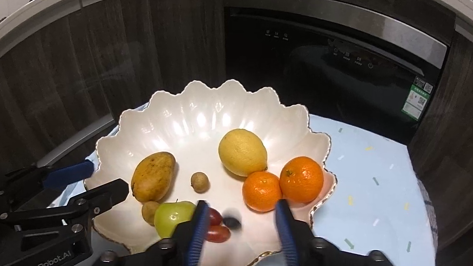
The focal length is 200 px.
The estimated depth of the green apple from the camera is 167 mm.
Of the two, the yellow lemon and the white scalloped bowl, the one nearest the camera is the yellow lemon.
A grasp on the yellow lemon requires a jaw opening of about 52 mm.
